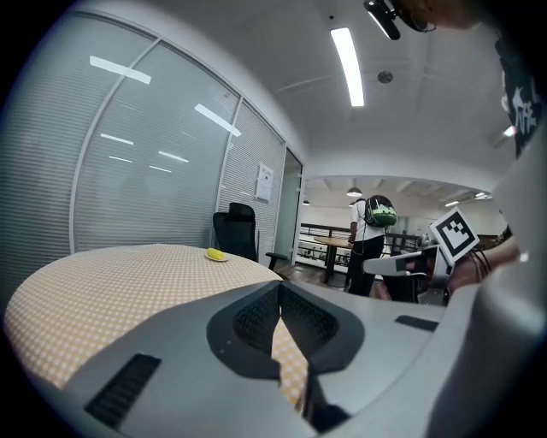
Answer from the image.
1. Is the standing person seen at x=369, y=249 in excess of 2 m from the lens? (yes/no)
No.
2. Camera-to-surface at x=268, y=255 range?
1.32 m.
3. Tell which is farther away: the surface at x=173, y=144 or the surface at x=394, y=204.
The surface at x=394, y=204.
4. Which is closest to the camera between the surface at x=308, y=135 and the surface at x=174, y=133?
The surface at x=174, y=133.
